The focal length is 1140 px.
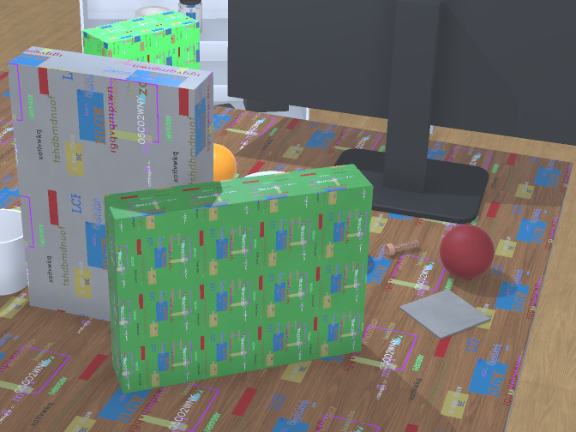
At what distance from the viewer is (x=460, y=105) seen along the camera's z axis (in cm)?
154.2

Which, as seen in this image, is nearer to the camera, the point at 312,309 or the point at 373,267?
the point at 312,309

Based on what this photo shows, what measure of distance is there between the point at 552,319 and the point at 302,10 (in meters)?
1.426

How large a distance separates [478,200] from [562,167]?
0.196m

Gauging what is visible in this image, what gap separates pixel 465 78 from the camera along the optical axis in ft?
4.995

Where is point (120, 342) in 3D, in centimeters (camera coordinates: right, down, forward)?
(-16.9, 12.8, 115.8)

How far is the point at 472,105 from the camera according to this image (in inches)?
60.51

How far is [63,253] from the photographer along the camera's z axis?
1.280 metres

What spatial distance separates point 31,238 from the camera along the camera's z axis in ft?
4.213

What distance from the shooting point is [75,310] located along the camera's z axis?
1313 millimetres

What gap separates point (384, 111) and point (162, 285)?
1.802 ft

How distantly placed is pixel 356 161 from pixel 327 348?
48.1 centimetres

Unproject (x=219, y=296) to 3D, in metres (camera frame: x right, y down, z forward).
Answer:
(-0.070, 0.082, 1.171)

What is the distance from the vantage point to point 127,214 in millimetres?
1100

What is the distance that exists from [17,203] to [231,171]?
11.51 inches

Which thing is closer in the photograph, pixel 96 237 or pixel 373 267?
pixel 96 237

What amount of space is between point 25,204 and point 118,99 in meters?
0.185

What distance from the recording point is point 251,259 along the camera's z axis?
1.163m

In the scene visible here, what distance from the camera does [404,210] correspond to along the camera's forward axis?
1.547 metres

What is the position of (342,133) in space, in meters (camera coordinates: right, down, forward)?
(0.085, -0.129, 1.783)
